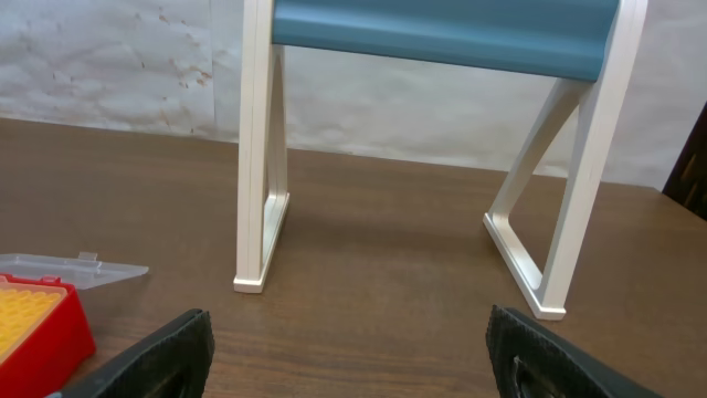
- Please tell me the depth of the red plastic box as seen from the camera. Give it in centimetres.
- 21.5 cm
